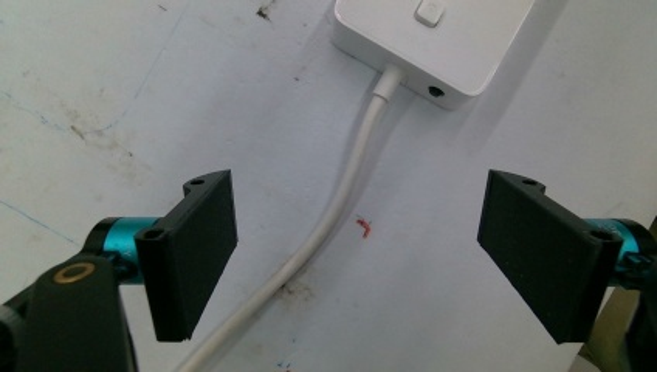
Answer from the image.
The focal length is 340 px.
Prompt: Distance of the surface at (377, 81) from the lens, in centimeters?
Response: about 19.4 centimeters

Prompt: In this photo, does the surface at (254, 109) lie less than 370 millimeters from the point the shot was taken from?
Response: yes

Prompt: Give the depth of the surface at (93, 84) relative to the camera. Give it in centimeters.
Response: about 19.3 centimeters

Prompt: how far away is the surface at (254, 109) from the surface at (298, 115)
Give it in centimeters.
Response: about 2.5 centimeters

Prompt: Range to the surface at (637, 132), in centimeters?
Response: about 19.6 centimeters

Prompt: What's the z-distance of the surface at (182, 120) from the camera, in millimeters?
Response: about 193 millimeters

